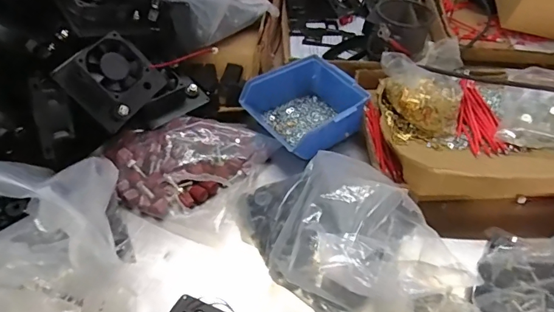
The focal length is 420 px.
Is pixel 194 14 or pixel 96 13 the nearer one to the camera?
pixel 96 13

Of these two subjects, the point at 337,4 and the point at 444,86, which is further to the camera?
the point at 337,4

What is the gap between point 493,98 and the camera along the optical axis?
59.7 cm

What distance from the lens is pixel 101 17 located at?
1.611ft

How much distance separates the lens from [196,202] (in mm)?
500

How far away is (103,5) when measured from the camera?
1.599ft

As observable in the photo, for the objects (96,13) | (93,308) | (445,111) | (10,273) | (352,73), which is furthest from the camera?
(352,73)

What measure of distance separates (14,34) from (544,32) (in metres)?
0.796

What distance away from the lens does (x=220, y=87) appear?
0.608 m

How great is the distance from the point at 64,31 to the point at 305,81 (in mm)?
311

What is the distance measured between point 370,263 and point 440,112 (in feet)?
1.061

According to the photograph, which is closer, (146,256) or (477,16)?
(146,256)

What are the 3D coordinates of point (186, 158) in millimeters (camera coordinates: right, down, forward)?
(-105, 2, 508)

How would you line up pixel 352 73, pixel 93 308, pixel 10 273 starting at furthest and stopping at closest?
pixel 352 73
pixel 93 308
pixel 10 273

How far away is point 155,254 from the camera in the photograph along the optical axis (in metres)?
0.464

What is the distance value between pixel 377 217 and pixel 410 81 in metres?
0.301

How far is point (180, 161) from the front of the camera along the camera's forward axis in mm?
503

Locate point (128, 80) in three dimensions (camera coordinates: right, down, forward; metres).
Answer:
(-0.169, -0.087, 0.492)

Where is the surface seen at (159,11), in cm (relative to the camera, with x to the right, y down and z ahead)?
(-15.1, -18.7, 54.8)

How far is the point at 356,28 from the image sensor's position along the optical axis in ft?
2.531

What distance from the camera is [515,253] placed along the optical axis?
414mm

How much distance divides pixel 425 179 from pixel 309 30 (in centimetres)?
41.0

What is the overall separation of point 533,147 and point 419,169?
201 millimetres
